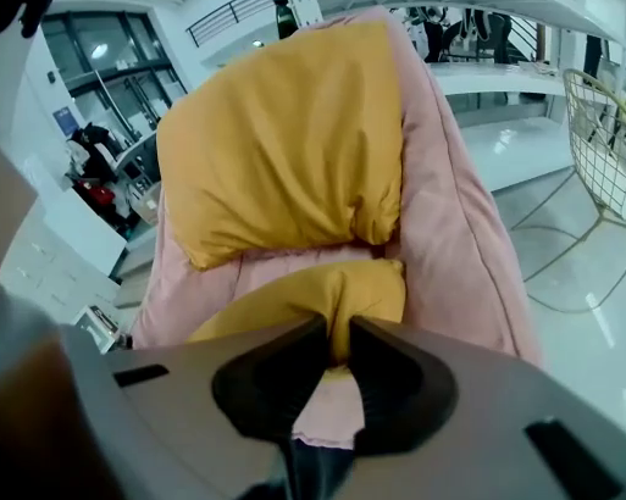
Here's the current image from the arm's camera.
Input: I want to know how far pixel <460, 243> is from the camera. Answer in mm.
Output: It's roughly 155mm from the lens.
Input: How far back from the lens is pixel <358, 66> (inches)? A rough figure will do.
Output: I'd estimate 7in.
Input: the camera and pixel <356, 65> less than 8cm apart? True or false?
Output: False.
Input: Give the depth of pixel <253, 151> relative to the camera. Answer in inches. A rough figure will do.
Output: I'd estimate 10in.
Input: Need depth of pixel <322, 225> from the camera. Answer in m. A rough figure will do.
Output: It's 0.28m away.
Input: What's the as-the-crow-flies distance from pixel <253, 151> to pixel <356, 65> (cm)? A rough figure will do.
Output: Around 19cm.
